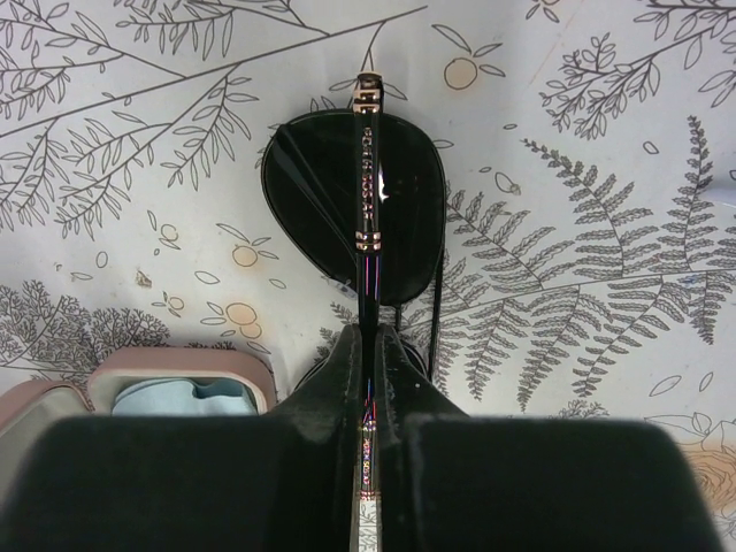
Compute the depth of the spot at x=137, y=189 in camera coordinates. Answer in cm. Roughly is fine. 15 cm
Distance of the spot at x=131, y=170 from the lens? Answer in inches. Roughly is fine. 6 in
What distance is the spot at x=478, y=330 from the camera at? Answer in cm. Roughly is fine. 16 cm
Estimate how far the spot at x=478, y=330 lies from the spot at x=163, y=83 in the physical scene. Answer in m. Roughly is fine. 0.13 m
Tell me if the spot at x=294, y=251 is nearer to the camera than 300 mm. Yes
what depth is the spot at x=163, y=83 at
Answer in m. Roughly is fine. 0.13 m
